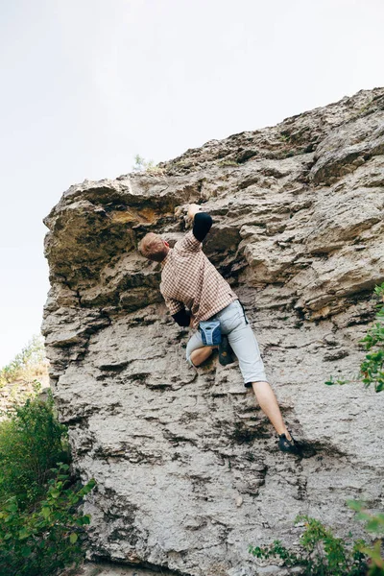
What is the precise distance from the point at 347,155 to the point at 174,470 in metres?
4.78

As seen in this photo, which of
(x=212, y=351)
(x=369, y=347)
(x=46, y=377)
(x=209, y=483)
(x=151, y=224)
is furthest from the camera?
(x=46, y=377)

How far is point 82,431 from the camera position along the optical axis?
16.2 feet

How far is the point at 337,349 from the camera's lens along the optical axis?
13.0 feet

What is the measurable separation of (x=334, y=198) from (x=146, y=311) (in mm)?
3406

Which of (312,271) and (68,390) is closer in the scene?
(312,271)

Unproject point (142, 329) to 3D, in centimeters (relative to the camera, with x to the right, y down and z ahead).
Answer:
(-84, 71, 564)

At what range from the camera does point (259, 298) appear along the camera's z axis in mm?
4777

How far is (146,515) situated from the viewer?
3.97 m

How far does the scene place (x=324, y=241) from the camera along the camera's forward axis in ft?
14.2

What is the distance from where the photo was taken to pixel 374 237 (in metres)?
3.99

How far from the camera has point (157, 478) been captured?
418cm

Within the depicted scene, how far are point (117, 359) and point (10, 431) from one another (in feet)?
9.95

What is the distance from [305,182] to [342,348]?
2.62m

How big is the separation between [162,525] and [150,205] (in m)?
4.53

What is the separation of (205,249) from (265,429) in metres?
2.70

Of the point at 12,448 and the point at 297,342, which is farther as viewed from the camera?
the point at 12,448

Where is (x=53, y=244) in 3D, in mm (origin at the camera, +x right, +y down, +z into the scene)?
(-2423, -763, 5812)

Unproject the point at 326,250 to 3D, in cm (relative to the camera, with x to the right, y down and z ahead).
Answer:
(176, -50, 434)

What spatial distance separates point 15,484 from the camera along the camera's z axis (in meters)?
5.17

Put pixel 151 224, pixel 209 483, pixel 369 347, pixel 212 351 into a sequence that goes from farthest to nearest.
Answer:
pixel 151 224 > pixel 212 351 > pixel 209 483 > pixel 369 347

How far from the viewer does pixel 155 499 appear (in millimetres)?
4039

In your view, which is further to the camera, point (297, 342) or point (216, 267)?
point (216, 267)
